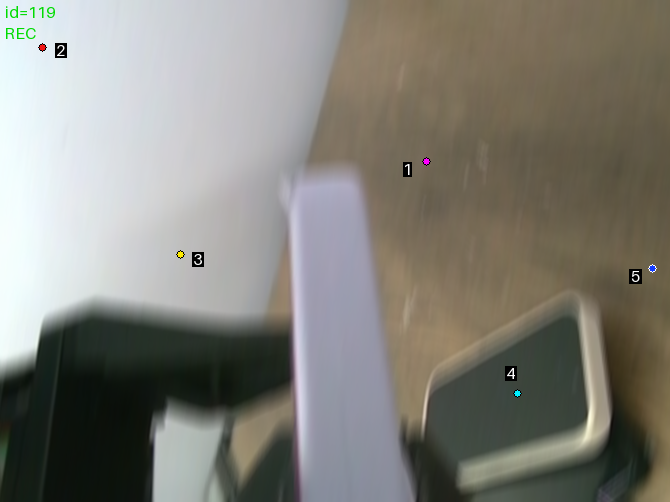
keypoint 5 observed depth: 253 millimetres
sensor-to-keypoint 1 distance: 463 millimetres
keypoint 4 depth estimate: 279 millimetres
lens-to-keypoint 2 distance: 662 millimetres
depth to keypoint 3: 772 millimetres
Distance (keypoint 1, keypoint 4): 241 millimetres
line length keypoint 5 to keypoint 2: 700 millimetres
